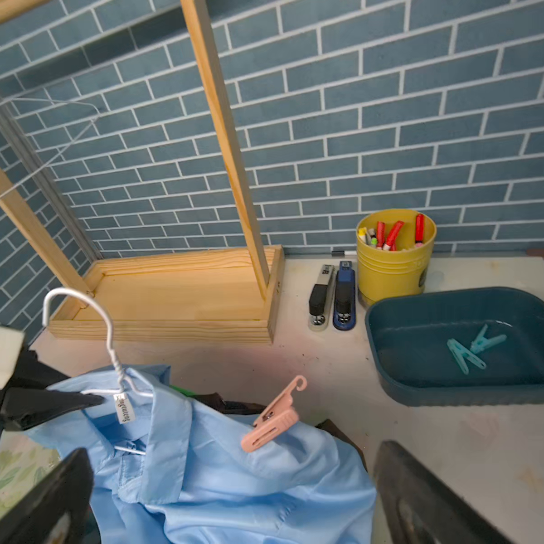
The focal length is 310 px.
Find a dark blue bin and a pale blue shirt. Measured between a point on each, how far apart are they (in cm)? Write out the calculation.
Dark blue bin: at (539, 363), depth ≈ 44.9 cm
Pale blue shirt: at (194, 492), depth ≈ 28.7 cm
Difference in the image plane ≈ 49.5 cm
Depth difference = 44.9 − 28.7 = 16.2 cm
Distance = √(difference in the image plane² + depth difference²) = √(49.5² + 16.2²) = 52.1 cm
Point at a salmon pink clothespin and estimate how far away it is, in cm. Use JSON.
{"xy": [279, 416], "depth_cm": 25.9}
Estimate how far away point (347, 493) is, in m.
0.29
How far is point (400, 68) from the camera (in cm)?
49.2
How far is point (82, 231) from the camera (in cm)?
99.1
